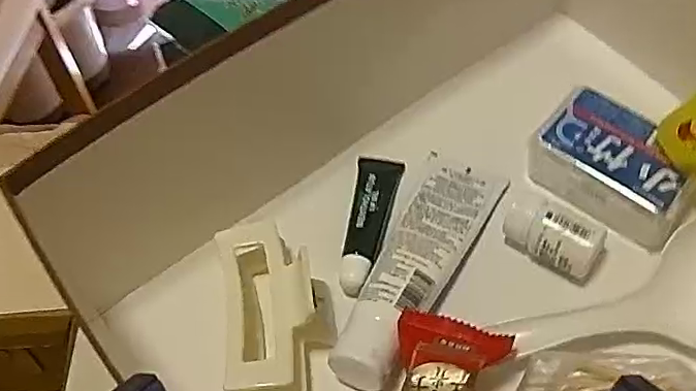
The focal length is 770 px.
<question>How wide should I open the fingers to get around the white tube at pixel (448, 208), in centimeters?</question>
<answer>3.3</answer>
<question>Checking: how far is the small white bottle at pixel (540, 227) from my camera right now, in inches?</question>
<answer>14.0</answer>
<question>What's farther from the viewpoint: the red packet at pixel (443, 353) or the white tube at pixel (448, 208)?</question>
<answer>white tube</answer>
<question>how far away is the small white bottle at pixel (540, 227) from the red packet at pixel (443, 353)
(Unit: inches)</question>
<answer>3.2</answer>
